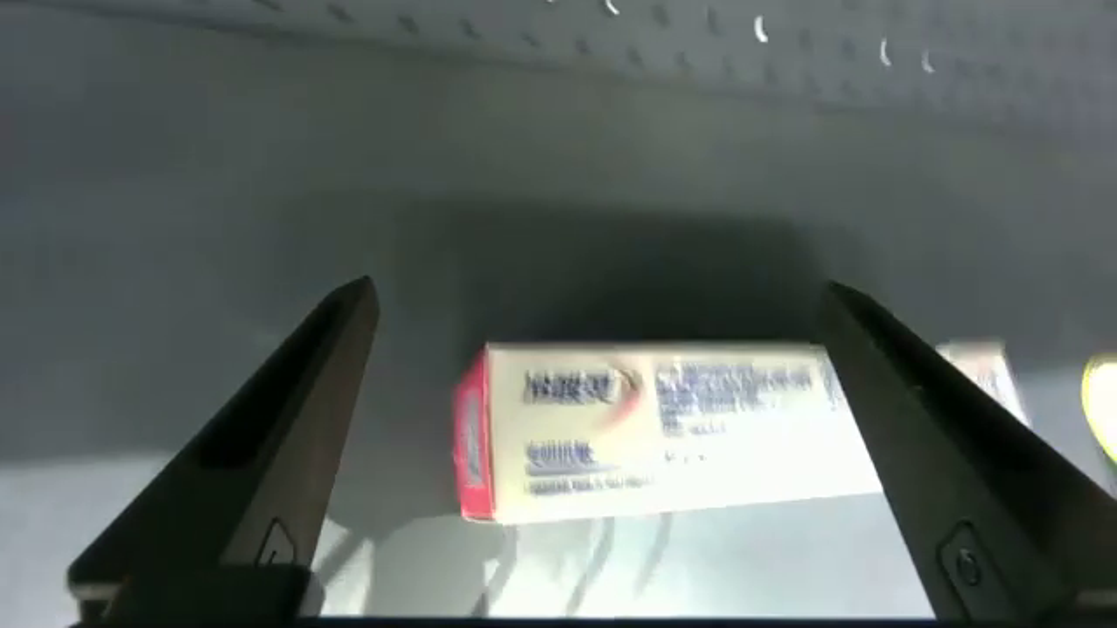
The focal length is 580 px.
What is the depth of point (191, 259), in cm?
18.2
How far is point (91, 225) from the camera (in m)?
0.177
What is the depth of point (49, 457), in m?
0.155
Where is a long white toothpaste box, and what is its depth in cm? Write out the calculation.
Location: (625, 428)
Edge pixels: (667, 346), (667, 510)
Apparent size = 510 - 346 = 164 px
Real size ≈ 4.3 cm
Distance from the camera = focal length × real size / apparent size = 580 × 4.3 / 164 = 15.2 cm
